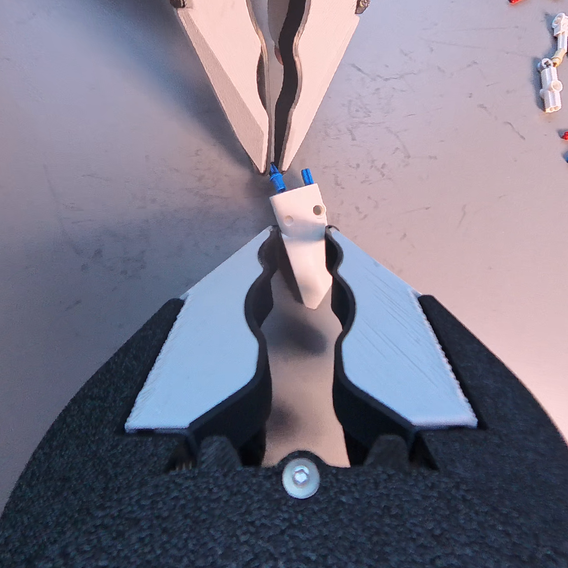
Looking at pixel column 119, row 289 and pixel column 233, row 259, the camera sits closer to pixel column 233, row 259.
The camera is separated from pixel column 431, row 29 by one hundred seventy-six millimetres.
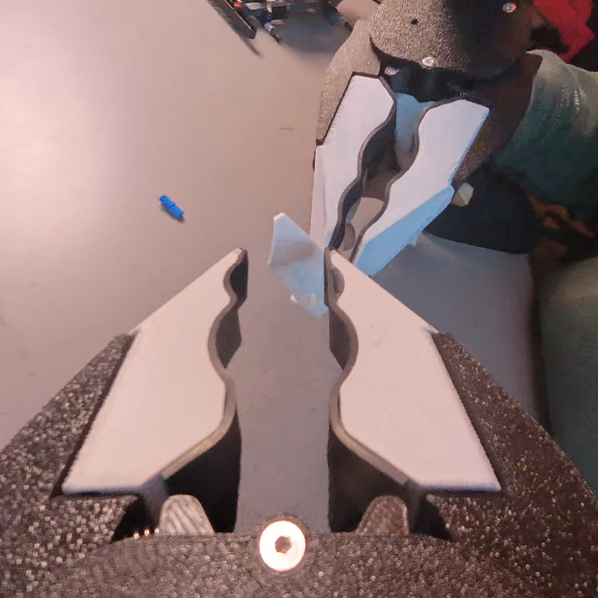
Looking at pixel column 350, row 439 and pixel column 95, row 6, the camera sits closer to pixel column 350, row 439.
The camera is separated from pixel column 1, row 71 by two hundred thirty-one millimetres.
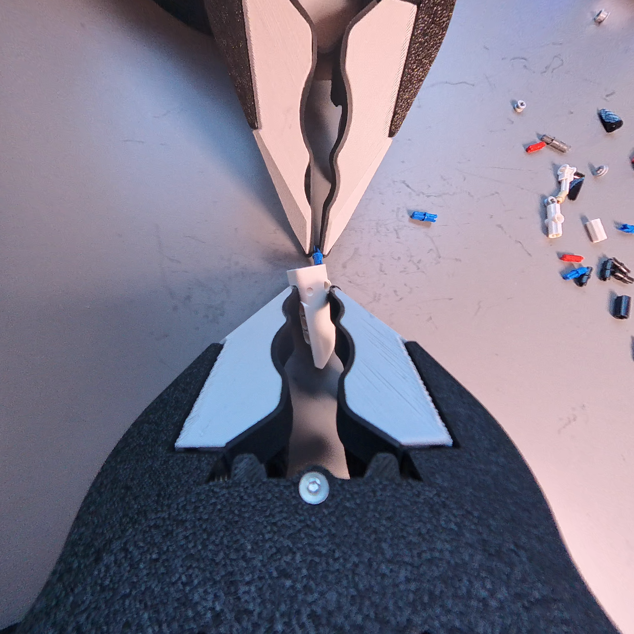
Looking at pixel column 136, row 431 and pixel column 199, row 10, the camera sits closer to pixel column 136, row 431.
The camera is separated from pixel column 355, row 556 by forty-three millimetres.
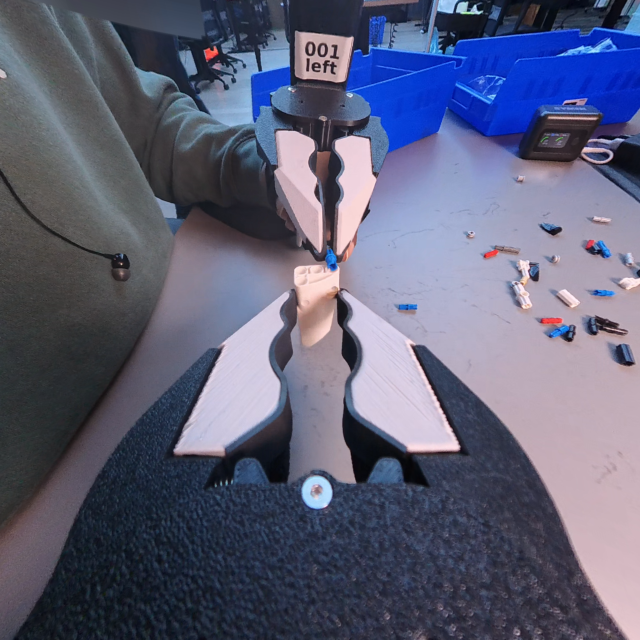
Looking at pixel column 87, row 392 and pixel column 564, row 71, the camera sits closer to pixel column 87, row 392.
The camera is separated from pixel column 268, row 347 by ninety-four millimetres.
